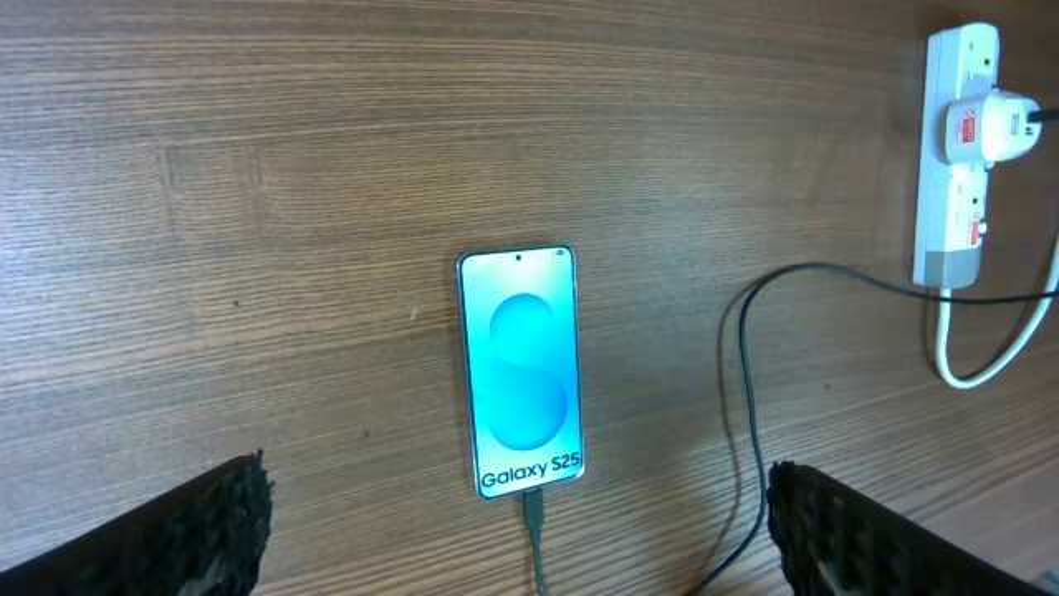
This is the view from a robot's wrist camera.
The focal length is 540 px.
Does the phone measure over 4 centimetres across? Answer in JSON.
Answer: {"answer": true}
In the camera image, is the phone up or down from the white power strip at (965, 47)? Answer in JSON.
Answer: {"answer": "down"}
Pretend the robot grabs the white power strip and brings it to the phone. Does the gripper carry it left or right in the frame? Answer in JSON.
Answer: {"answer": "left"}
